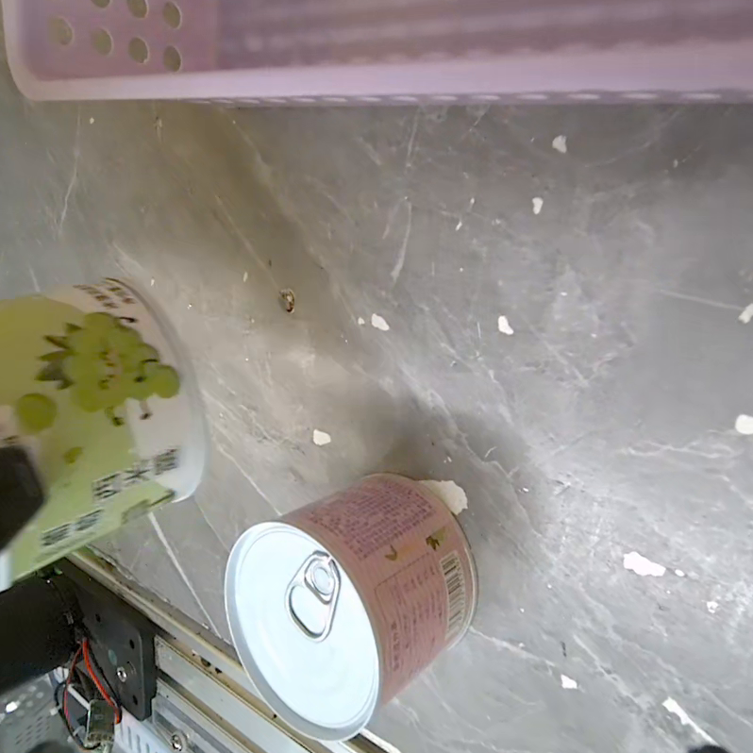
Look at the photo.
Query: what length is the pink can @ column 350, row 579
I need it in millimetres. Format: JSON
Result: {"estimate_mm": 96}
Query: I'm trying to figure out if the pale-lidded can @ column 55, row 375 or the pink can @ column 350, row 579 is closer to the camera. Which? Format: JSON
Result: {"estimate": "pale-lidded can"}
